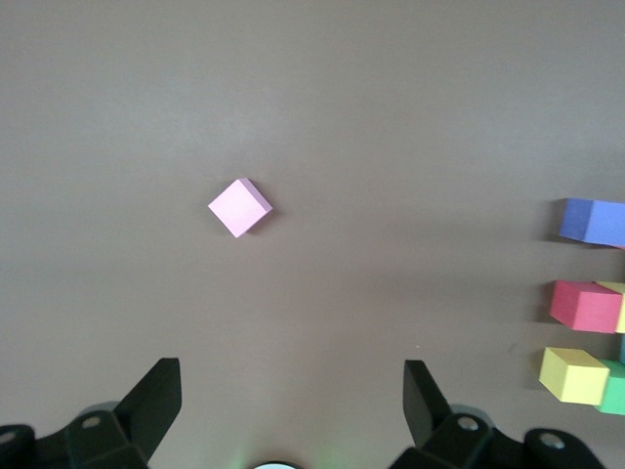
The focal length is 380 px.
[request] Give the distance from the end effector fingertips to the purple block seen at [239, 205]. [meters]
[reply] 0.405 meters
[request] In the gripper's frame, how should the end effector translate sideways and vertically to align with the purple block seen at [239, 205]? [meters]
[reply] 0.099 meters to the left, 0.076 meters up
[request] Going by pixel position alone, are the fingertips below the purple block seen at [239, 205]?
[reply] yes
